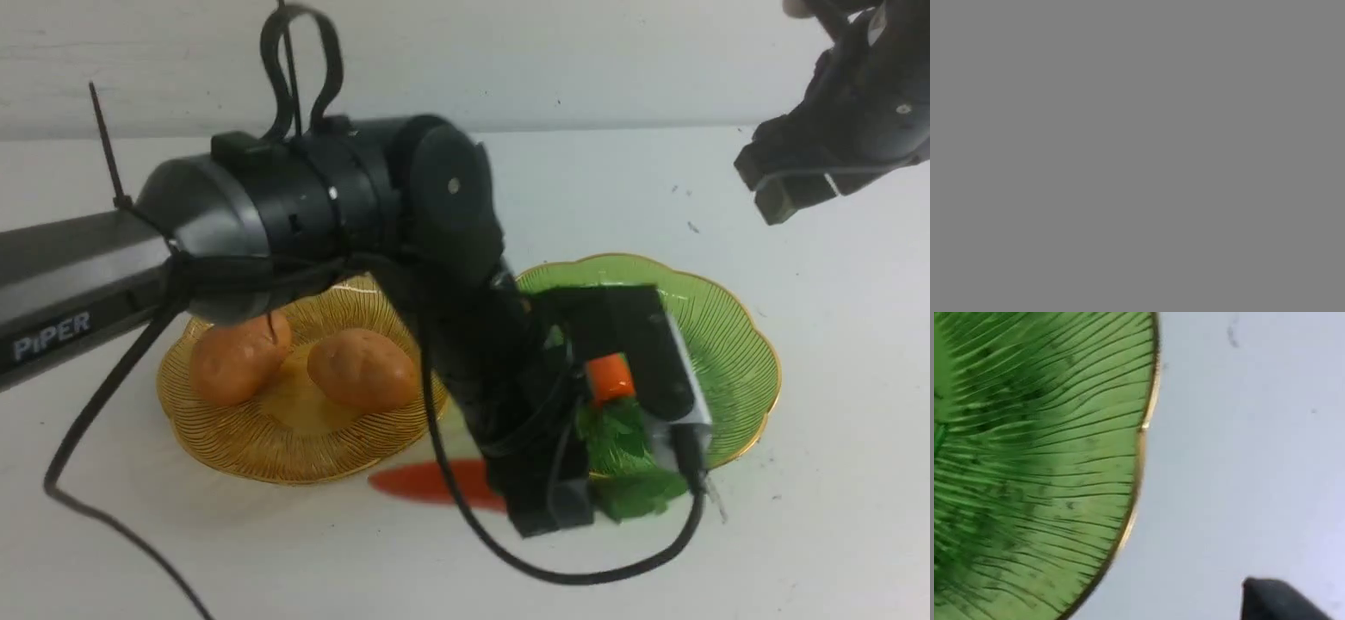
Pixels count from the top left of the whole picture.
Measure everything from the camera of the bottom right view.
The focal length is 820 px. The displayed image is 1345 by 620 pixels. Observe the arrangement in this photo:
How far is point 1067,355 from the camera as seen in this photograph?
0.318 metres

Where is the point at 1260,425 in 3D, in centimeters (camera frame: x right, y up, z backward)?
(5.0, 1.7, -35.0)

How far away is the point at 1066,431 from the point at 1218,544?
0.081 meters

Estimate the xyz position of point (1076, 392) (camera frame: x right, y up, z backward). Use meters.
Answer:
(-0.024, 0.028, -0.316)

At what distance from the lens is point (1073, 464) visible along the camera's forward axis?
12.37 inches

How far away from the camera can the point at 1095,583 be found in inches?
11.53

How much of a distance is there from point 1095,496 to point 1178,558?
0.056 metres

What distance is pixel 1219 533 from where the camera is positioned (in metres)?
0.347

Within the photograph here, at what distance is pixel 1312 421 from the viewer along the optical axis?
1.167ft

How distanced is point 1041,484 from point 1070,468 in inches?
0.54

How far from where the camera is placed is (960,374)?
1.044 ft

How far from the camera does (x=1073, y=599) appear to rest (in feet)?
0.963

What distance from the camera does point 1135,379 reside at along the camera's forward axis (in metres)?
0.300

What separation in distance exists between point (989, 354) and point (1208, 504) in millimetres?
109
